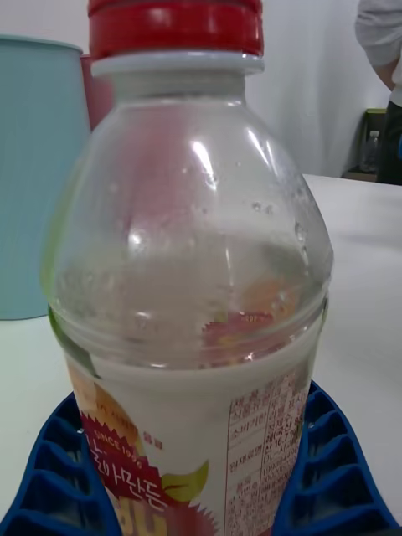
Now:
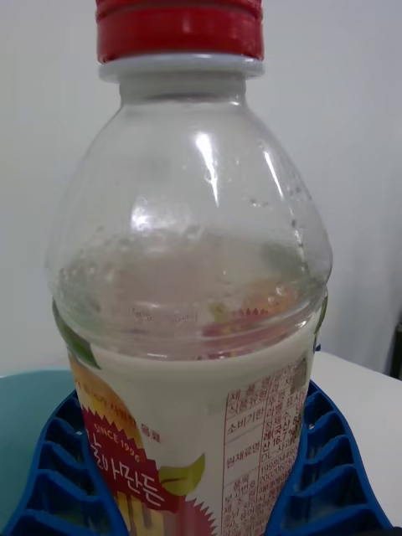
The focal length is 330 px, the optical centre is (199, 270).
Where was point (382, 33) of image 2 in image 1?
out of view
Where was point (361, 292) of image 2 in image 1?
[307, 124]
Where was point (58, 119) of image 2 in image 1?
out of view
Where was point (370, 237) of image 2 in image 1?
[316, 63]
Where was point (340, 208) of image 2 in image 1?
[284, 17]
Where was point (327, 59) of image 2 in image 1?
out of view
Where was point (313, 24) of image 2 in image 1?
out of view
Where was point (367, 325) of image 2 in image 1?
[313, 162]
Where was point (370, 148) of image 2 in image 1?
out of view
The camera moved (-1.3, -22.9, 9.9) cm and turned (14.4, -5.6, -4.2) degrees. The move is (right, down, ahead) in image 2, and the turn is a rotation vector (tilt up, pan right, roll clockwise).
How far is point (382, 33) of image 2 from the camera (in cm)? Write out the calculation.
In image 1: out of view, so can't triangulate
Depth: about 72.0 cm
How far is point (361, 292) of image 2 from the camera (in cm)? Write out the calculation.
In image 1: (307, 124)
Lens distortion: small
With the camera's turn undone = (307, 124) rotated by (-14.4, 5.6, 4.2) degrees = (342, 220)
Disparity in y = 220 - 292 = -72 px
Pixels from centre = 220 - 270 = -50 px
Depth = (focal length * move down - pixels from centre * move ahead) / disparity = (330 * (-22.9) - (-50) * 9.9) / (-72) = (-7557 - (-495)) / (-72) = -7062 / (-72) = 98.1 cm
